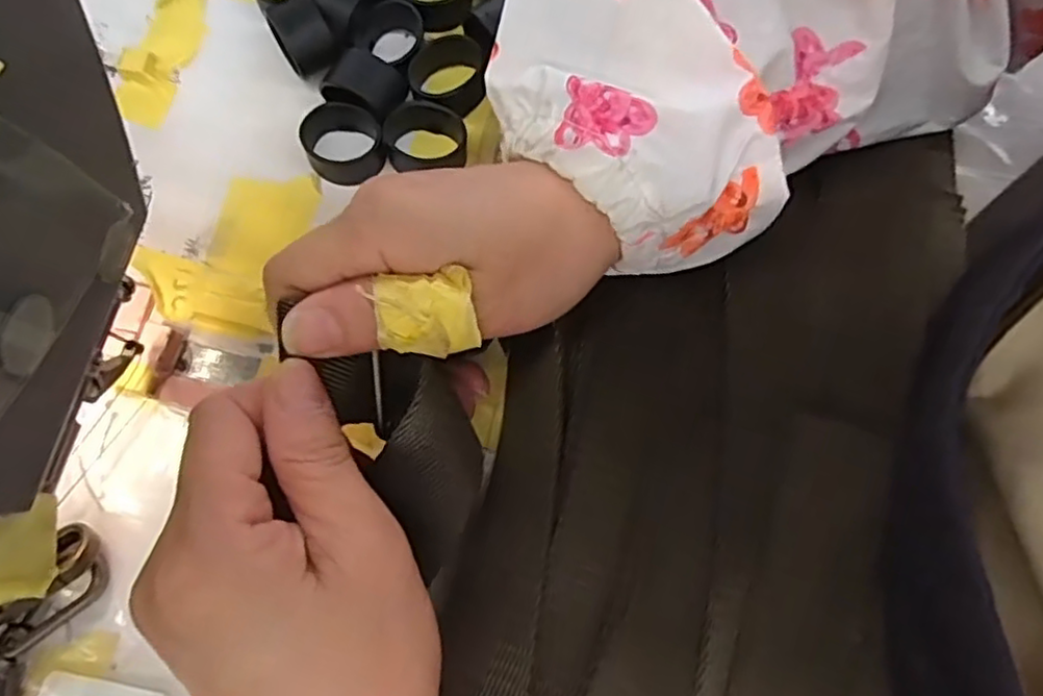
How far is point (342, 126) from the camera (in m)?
0.258
